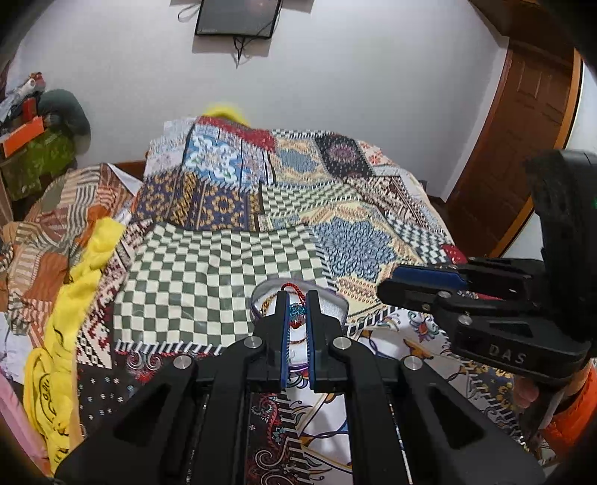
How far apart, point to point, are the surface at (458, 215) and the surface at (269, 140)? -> 73.1 inches
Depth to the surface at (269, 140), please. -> 25.2 inches
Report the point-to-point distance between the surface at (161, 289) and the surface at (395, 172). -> 26.8 inches
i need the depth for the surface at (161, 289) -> 8.5 inches
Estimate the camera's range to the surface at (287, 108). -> 45.8 inches
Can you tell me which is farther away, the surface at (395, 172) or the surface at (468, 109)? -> The surface at (468, 109)
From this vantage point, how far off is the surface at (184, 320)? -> 8.2 inches
